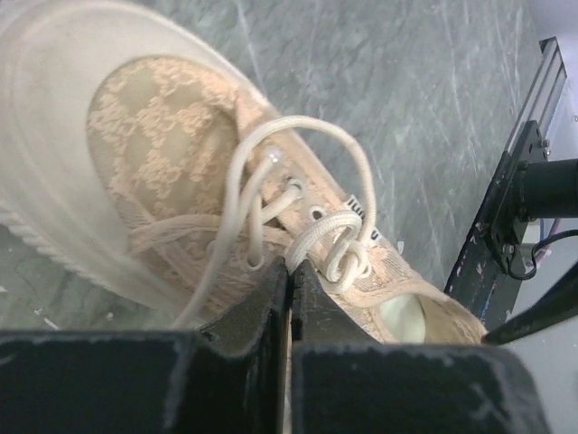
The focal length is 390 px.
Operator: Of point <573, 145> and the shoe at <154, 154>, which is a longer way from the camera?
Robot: point <573, 145>
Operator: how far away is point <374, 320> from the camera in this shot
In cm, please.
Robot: 17.9 centimetres
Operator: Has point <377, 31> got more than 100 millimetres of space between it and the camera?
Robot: yes
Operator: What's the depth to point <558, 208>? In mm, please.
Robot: 384 millimetres
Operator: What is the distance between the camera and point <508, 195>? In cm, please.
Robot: 39.8 centimetres
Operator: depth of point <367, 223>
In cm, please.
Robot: 17.0 centimetres
